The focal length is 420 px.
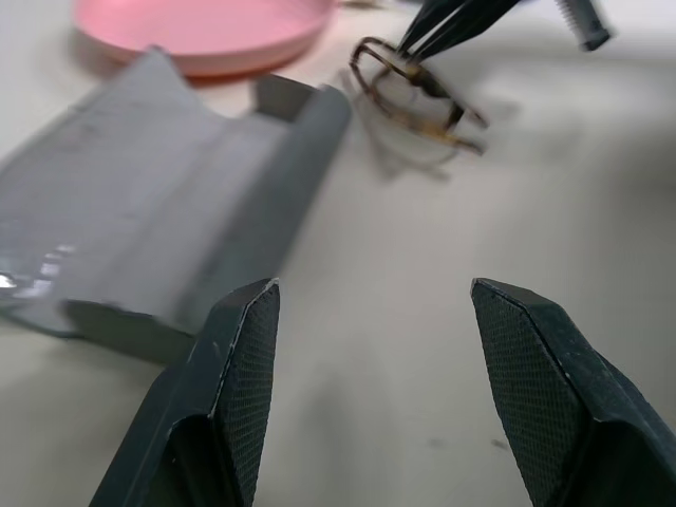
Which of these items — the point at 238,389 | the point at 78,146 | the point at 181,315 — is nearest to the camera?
the point at 238,389

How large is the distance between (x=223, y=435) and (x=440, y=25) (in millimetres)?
217

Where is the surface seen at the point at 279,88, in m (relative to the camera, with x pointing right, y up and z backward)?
(-0.030, 0.087, -0.215)

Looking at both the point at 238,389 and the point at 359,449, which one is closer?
the point at 238,389

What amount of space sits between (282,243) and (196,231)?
4.6 cm

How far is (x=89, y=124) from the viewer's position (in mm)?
195

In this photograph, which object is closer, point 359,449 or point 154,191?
point 359,449

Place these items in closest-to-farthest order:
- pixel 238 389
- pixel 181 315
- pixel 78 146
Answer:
pixel 238 389
pixel 181 315
pixel 78 146

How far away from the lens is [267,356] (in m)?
0.093

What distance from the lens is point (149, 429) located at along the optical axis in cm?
5.7

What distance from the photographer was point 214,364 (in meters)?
0.065

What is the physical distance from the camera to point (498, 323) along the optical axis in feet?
0.289

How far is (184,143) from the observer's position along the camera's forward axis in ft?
0.742

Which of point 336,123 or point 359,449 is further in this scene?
point 336,123

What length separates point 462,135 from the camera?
0.764 feet

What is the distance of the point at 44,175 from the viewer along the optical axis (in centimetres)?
18.0

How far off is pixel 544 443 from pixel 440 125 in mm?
202

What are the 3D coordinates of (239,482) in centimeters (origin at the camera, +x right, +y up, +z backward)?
(-1.5, -3.5, -6.5)

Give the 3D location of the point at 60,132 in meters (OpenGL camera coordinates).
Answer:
(-0.124, 0.056, -0.186)

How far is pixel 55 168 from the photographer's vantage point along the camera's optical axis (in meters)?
0.183

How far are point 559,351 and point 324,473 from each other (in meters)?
0.079

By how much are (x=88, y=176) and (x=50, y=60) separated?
0.162m

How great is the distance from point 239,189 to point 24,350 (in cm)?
10.8
